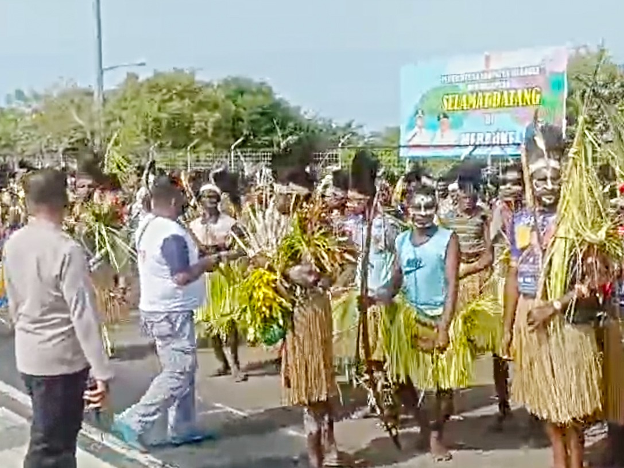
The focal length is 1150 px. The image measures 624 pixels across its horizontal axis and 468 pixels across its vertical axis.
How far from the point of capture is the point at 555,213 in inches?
246

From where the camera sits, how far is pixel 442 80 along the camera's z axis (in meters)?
37.8

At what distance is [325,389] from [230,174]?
6.33 meters

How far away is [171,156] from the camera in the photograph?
2822 cm

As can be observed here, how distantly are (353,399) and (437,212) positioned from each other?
6.24ft

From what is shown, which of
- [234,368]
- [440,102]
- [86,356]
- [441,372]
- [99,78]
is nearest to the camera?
[86,356]

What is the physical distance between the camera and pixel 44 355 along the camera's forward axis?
572cm

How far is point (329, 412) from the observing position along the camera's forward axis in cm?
698

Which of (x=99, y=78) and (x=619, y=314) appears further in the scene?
(x=99, y=78)

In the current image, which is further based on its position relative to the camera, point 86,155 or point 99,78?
point 99,78

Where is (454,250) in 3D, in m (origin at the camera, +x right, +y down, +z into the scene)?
(0.90, 0.10, 7.24)

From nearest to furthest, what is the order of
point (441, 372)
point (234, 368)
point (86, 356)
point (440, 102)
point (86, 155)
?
1. point (86, 356)
2. point (441, 372)
3. point (234, 368)
4. point (86, 155)
5. point (440, 102)

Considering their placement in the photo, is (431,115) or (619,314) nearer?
(619,314)

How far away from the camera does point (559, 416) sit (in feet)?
19.9

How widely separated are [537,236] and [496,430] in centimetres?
239

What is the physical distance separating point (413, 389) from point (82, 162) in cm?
637

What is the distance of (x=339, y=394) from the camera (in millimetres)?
7985

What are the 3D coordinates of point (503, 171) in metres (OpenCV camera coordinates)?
(1.74, -0.56, 10.48)

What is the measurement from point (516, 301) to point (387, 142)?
32383 mm

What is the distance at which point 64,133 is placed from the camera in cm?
4293

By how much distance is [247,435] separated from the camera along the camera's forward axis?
8.22m

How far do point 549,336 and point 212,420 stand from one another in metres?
3.36

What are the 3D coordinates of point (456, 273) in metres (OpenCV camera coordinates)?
(0.91, 0.25, 7.22)
